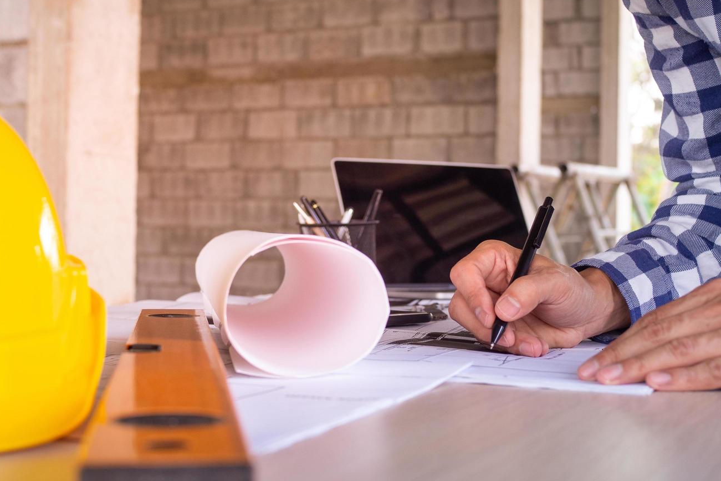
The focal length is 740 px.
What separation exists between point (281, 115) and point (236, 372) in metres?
6.12

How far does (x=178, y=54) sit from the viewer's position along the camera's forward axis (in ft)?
22.6

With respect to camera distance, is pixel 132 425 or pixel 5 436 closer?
pixel 132 425

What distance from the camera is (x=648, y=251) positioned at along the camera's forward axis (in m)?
0.91

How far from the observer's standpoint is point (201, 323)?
67cm

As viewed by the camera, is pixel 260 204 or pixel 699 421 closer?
pixel 699 421

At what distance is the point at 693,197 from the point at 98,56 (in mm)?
1991

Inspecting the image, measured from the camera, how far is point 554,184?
5.05 meters

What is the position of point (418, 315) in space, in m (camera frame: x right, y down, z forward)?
(0.08, 0.10, 1.00)

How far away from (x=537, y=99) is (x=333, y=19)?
2103 millimetres

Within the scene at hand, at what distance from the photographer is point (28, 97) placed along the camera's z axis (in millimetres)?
2343

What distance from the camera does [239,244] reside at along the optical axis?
2.09 ft

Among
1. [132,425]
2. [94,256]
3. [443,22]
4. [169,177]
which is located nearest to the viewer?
[132,425]

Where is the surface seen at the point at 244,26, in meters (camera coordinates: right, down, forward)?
(-1.02, -1.88, 6.57)

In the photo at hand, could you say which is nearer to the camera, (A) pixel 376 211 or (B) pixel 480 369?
(B) pixel 480 369

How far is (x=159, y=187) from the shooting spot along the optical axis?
23.0 ft

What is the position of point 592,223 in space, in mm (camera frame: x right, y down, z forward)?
(1364, -101, 4355)

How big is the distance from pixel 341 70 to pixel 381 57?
375 millimetres

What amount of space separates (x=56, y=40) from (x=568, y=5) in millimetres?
4494

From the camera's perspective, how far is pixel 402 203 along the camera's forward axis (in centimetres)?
156

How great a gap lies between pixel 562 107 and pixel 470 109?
2.36 ft

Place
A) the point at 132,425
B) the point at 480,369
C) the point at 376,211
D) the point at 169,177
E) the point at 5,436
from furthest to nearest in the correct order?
the point at 169,177 → the point at 376,211 → the point at 480,369 → the point at 5,436 → the point at 132,425

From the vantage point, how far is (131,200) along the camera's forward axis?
8.46 ft
